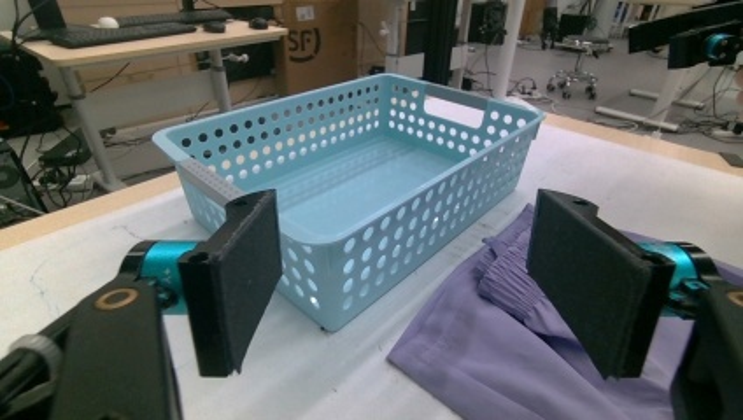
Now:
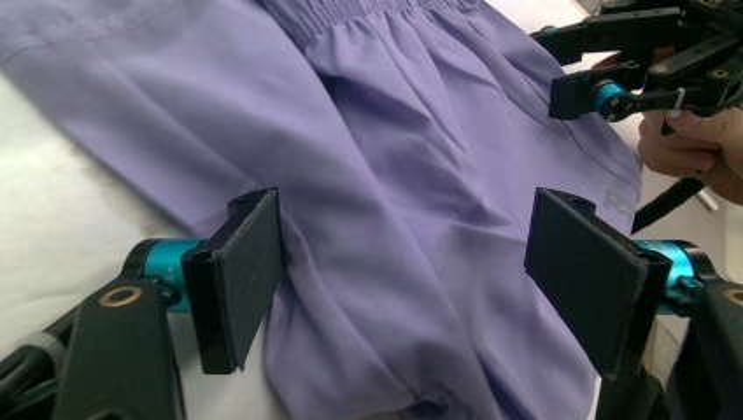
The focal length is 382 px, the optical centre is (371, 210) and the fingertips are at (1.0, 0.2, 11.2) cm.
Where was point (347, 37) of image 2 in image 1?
[545, 309]
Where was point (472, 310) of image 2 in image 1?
out of view
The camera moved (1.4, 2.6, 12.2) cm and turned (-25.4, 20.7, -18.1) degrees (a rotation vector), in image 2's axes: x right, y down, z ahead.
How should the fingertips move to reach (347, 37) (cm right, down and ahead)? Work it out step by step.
Same point in image 1: (545, 309)
Lens distortion: small
With the camera's turn undone = (545, 309) rotated by (25.4, -20.7, 18.1) degrees = (385, 160)
Shift in y = 160 - 37 = 123 px
Pixels from centre = 160 - 210 = -50 px
Depth = (focal length · move down - pixels from centre · move ahead) / shift = (382 · 2.6 - (-50) · 12.2) / 123 = (993.2 - (-610)) / 123 = 1603.2 / 123 = 13.0 cm
Right of the camera = (x - centre x) · depth / focal length = (347 - 371) · 13.0 / 382 = -0.8 cm
Down from the camera = (y - centre y) · depth / focal length = (37 - 210) · 13.0 / 382 = -5.9 cm
Offset = (right, down, depth) - fingertips = (-0.8, -5.9, 13.0) - (1.0, 0.2, 11.2) = (-1.8, -6.1, 1.8) cm
Between the fingers? no
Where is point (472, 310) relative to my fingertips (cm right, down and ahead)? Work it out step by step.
Same point in image 1: out of view, so can't triangulate
Estimated depth ≈ 9.9 cm
Right of the camera = (x - centre x) · depth / focal length = (472 - 371) · 9.9 / 382 = 2.6 cm
Down from the camera = (y - centre y) · depth / focal length = (310 - 210) · 9.9 / 382 = 2.6 cm
Offset = (right, down, depth) - fingertips = (2.6, 2.6, 9.9) - (1.0, 0.2, 11.2) = (1.6, 2.4, -1.3) cm
Between the fingers? no
